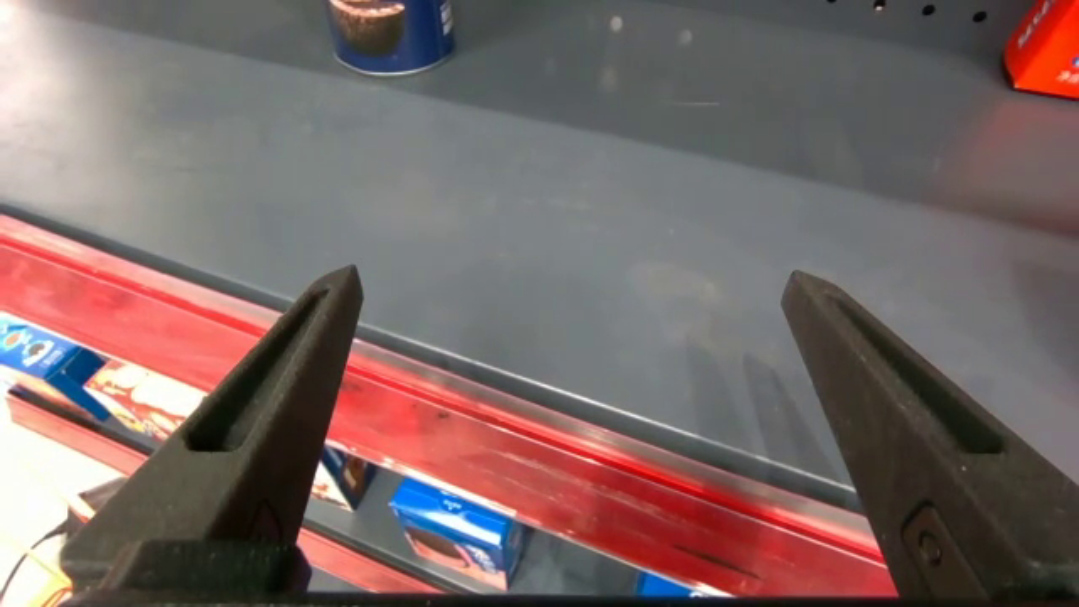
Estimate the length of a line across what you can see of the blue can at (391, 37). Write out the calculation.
Actual span ≈ 5.7 cm
Edge pixels: (332, 37), (452, 37)
Span in the image = 452 - 332 = 120 px
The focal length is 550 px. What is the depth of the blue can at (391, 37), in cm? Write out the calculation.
Distance from the camera = focal length * actual span / span in the image = 550 * 5.7 / 120 = 26.1 cm
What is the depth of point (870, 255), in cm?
19.2
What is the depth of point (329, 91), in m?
0.258
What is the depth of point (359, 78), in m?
0.265
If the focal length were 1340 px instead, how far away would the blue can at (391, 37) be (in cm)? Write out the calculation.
Distance from the camera = focal length * actual span / span in the image = 1340 * 5.7 / 120 = 63.6 cm
